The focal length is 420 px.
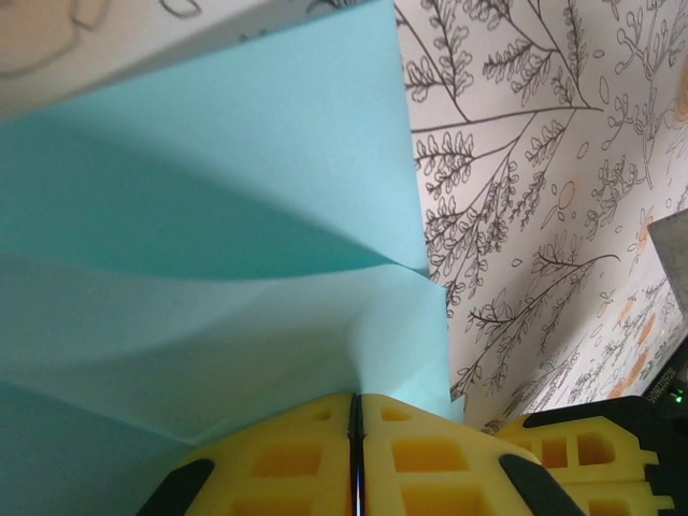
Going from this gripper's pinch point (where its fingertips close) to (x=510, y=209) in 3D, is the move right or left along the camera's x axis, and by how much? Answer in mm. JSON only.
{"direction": "right", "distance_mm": 41}

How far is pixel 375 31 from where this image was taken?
0.066 meters

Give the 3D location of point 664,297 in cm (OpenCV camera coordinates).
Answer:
(20.4, 2.5, 26.6)

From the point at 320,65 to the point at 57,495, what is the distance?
0.073 m

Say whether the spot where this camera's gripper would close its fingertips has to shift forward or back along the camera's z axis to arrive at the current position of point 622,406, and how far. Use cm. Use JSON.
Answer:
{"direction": "forward", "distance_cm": 3.2}

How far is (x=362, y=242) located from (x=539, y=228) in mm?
70

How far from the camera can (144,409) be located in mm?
63

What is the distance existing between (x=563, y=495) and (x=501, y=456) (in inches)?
0.40

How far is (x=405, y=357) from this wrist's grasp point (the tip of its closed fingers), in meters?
0.018

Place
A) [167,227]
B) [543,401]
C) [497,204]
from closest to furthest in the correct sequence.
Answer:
[167,227] < [497,204] < [543,401]

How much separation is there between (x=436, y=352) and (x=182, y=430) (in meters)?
0.066

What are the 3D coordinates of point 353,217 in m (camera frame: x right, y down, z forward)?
(0.001, -0.007, 0.076)

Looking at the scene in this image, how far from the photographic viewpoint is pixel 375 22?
65 millimetres

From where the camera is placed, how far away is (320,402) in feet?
0.274

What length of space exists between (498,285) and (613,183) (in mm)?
69

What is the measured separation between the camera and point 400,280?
90 millimetres

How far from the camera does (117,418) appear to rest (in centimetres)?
6.1

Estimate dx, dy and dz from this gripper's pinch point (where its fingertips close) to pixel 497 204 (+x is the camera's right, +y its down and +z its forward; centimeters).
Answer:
(3.6, -4.8, 1.1)

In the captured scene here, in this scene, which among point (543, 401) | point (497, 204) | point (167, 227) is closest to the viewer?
point (167, 227)

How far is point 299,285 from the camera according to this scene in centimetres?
7.4

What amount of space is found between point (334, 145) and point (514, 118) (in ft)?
0.172

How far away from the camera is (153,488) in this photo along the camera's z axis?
0.227 feet

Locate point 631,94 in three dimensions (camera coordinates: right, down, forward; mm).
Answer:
(91, -53, 133)

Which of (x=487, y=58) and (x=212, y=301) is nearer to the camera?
(x=212, y=301)

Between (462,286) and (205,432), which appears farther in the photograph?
(462,286)

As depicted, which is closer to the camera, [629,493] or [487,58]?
[487,58]

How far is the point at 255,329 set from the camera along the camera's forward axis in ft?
0.232
